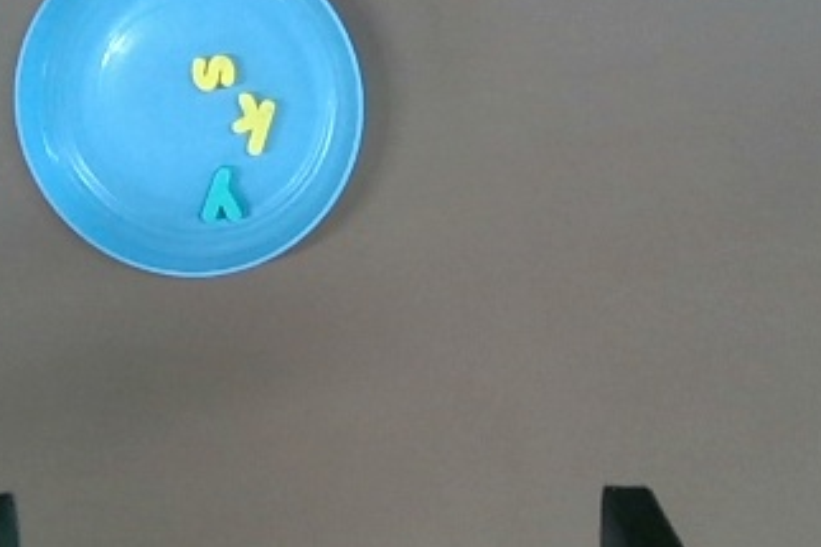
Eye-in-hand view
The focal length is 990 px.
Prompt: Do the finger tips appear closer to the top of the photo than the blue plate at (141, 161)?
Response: No.

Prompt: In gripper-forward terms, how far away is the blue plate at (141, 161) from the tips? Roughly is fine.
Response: 42 centimeters in the pointing direction.

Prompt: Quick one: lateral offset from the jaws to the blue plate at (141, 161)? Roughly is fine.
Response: 13 centimeters left to line up with the blue plate at (141, 161).

